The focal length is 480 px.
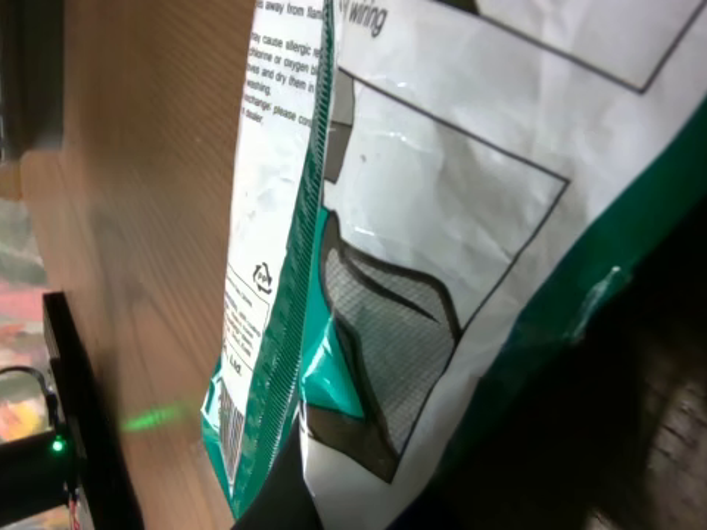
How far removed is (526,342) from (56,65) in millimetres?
456

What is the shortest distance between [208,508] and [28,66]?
36.6 centimetres

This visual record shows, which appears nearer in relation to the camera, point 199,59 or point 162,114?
point 199,59

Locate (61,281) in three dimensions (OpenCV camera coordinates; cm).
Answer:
(-33.1, 1.9, 52.5)

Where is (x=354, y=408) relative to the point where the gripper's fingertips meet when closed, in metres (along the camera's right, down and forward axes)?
(0.004, -0.014, -0.026)

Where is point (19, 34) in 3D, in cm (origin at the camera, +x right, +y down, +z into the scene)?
(-25.5, -17.6, 35.1)

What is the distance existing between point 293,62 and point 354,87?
56 mm

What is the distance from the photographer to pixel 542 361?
66mm

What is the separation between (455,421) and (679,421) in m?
0.032

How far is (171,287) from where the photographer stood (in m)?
0.233

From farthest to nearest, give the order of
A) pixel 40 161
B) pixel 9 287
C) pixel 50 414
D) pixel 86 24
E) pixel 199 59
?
pixel 9 287
pixel 40 161
pixel 50 414
pixel 86 24
pixel 199 59

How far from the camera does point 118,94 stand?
27.0 cm

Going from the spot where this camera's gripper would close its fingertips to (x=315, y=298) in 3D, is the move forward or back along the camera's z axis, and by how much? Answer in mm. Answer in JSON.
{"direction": "back", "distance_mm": 23}

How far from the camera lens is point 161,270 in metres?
0.242

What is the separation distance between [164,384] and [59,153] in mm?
307

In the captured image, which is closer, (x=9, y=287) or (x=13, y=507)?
(x=13, y=507)

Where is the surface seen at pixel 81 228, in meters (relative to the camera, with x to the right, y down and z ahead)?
(-0.232, -0.031, 0.397)

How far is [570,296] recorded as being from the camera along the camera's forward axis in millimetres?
60

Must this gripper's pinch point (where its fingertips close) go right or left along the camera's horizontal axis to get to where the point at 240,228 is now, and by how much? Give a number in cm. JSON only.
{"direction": "left", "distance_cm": 2.8}

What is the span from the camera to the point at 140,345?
0.290m

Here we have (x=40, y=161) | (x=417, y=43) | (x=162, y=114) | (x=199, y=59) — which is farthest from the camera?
(x=40, y=161)

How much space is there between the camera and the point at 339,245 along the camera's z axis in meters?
0.069

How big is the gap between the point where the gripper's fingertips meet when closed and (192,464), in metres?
0.175

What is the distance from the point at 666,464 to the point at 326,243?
59 millimetres

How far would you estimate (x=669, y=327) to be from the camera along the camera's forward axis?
0.069m

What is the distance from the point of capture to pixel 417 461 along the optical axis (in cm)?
6.8

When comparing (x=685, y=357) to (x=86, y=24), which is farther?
(x=86, y=24)
